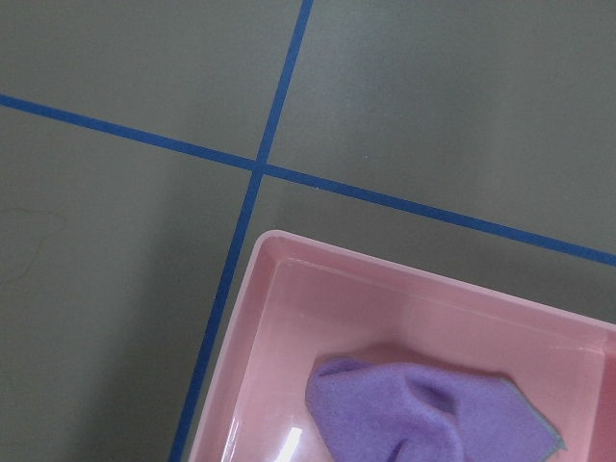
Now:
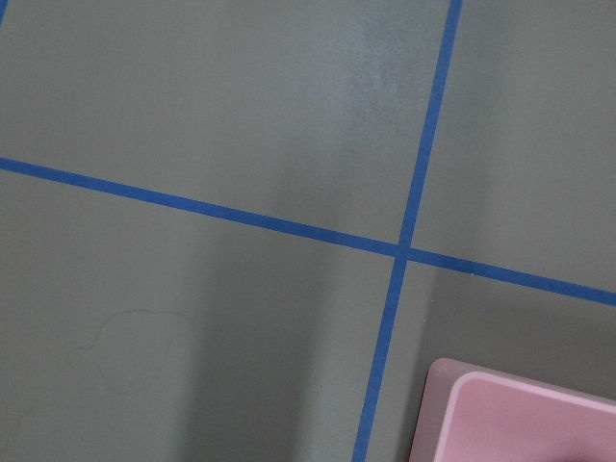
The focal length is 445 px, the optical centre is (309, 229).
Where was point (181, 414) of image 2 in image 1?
[53, 299]
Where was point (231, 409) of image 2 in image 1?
[99, 296]
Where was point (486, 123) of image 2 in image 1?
[336, 65]
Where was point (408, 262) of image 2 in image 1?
[263, 175]
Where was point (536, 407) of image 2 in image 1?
[361, 297]
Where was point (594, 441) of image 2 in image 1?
[407, 327]
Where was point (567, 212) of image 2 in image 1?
[397, 140]
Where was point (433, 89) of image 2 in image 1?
[294, 34]
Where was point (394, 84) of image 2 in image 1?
[262, 28]
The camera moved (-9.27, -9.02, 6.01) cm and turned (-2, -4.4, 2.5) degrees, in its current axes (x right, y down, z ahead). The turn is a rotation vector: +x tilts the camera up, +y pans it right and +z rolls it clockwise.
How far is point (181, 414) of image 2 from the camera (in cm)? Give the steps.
In image 1: (53, 299)
Lens distortion: small
With the camera's turn undone = (53, 299) rotated by (2, 4.4, -2.5) degrees = (101, 291)
Parallax in y = 291 - 414 = -123 px
Pixels from centre = 291 - 229 = 62 px
Depth = (focal length * move down - pixels from centre * move ahead) / parallax = (445 * (-9.02) - 62 * 6.01) / (-123) = (-4013.9 - 372.62) / (-123) = -4386.52 / (-123) = 35.7 cm
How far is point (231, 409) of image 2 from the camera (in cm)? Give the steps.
In image 1: (99, 296)
Lens distortion: small
With the camera's turn undone = (99, 296) rotated by (2, 4.4, -2.5) degrees = (143, 286)
Parallax in y = 286 - 409 = -123 px
Pixels from centre = 286 - 229 = 57 px
Depth = (focal length * move down - pixels from centre * move ahead) / parallax = (445 * (-9.02) - 57 * 6.01) / (-123) = (-4013.9 - 342.57) / (-123) = -4356.47 / (-123) = 35.4 cm
